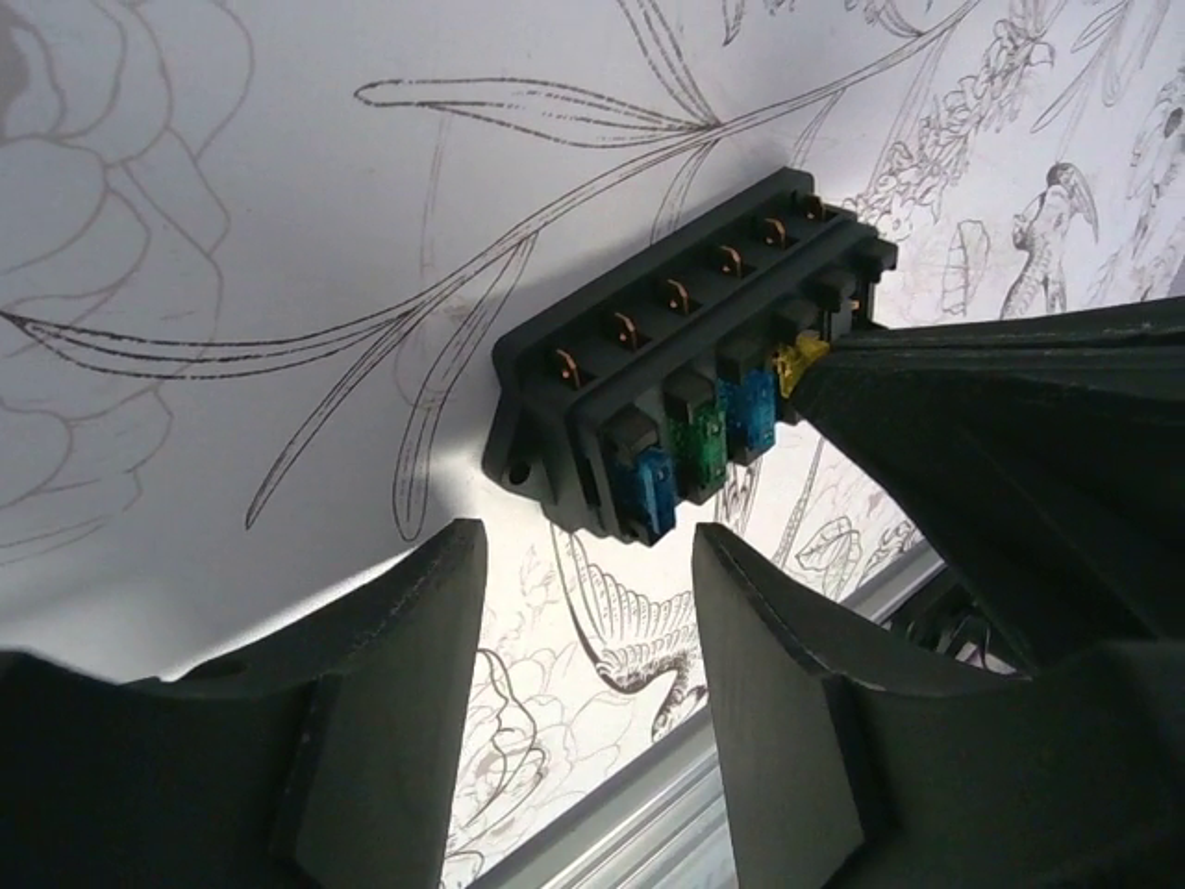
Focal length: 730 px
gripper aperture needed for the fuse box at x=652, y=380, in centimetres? 5.1
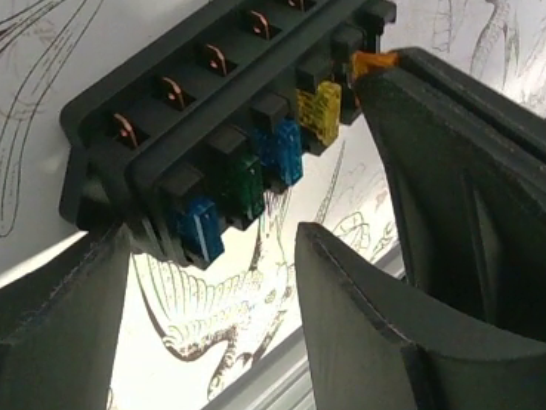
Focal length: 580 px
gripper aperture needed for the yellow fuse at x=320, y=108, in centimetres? 1.1
